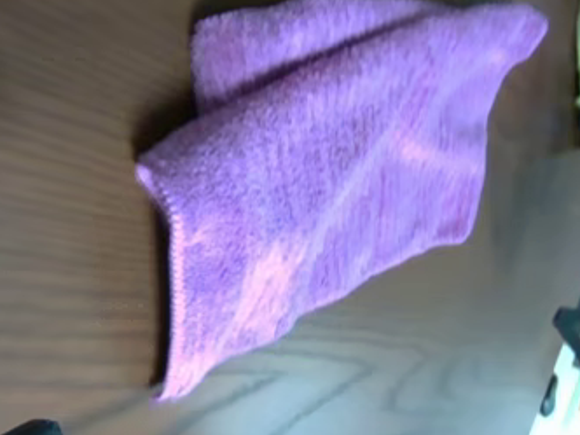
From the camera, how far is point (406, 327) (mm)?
Estimated at 419 mm.

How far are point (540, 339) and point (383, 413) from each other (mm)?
I'd say 418 mm.

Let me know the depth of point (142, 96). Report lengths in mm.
Its depth is about 205 mm.

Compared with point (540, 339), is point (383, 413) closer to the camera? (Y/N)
Y

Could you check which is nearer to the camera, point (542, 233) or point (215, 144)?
Point (215, 144) is the nearer one.

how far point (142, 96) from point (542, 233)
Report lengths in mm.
About 531 mm apart.

